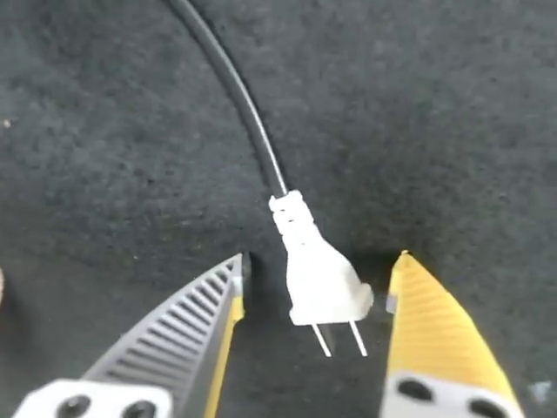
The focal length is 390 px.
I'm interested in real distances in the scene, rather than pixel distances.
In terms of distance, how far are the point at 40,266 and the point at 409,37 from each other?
14.7 centimetres

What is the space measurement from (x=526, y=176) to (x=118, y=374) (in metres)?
0.10

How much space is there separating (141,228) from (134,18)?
6.4cm

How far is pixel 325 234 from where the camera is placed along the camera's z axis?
115 mm

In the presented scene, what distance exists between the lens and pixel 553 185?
9.4cm

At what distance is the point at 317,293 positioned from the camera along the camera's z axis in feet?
0.41

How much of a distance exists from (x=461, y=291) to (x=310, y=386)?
6.7 centimetres

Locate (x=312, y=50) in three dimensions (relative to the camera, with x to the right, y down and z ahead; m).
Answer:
(0.010, -0.036, 0.093)

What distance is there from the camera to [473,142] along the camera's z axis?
3.70 inches

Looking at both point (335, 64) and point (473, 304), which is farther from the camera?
point (473, 304)

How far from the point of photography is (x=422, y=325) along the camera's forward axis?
0.297ft

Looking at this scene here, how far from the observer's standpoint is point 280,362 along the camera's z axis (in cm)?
14.5

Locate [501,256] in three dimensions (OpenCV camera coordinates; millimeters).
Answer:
(62, 14, 106)

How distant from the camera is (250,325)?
14.0cm

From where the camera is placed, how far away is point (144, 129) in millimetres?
114

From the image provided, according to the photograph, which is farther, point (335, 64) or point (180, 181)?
point (180, 181)

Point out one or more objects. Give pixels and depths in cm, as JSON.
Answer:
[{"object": "white two-prong plug", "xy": [324, 282], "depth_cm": 12.2}]
